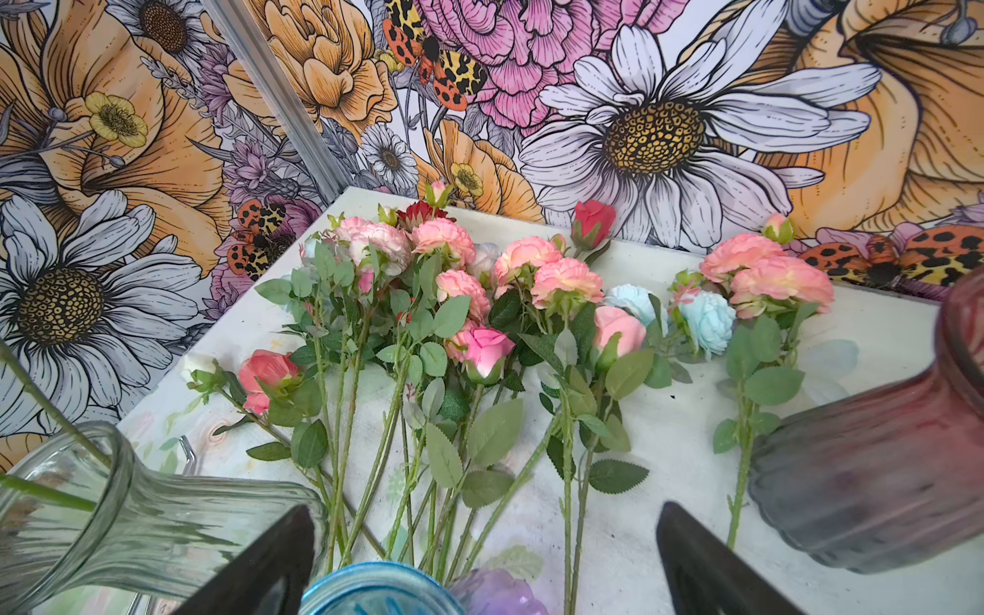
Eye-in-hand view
Should a planner that only sees the right half of the picture be able to grasp the stem near (94, 451)?
A. no
B. yes
-> A.
Reading the picture like a line of English text, which of the purple vase near (866, 483) or the stem near (94, 451) would you reach last?
A. the purple vase
B. the stem
-> A.
